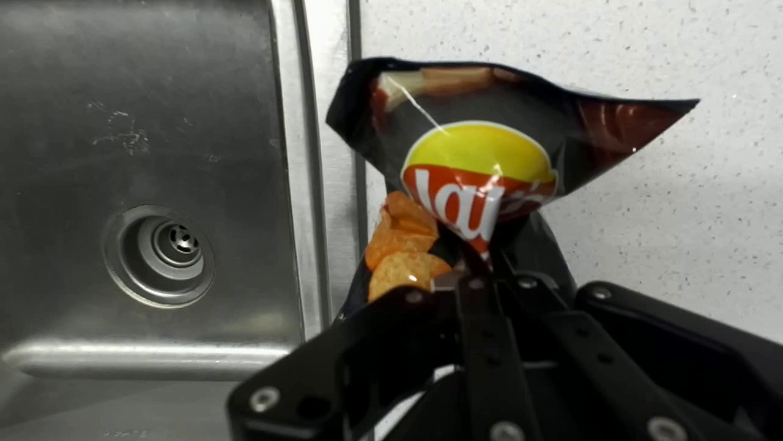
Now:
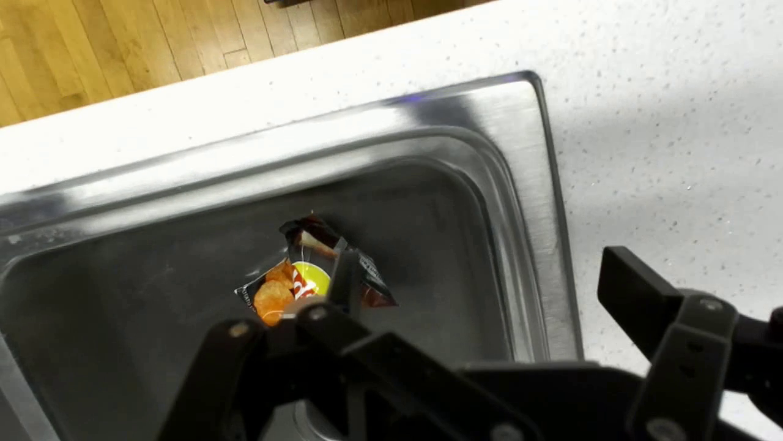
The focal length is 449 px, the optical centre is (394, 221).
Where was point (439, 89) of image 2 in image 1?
out of view
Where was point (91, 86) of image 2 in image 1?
out of view
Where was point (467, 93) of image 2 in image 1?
out of view
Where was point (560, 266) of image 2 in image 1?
[346, 63]
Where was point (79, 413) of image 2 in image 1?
out of view
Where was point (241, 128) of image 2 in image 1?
out of view
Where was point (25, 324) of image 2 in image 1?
out of view
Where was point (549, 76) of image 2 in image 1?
out of view
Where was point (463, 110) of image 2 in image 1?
out of view
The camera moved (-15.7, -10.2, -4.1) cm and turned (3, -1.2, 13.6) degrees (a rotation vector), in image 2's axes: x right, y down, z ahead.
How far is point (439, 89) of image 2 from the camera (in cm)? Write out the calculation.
Match in image 1: out of view, so can't triangulate
Estimated depth ≈ 27.7 cm
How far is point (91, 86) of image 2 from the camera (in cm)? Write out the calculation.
Match in image 1: out of view, so can't triangulate
Estimated depth ≈ 108.4 cm
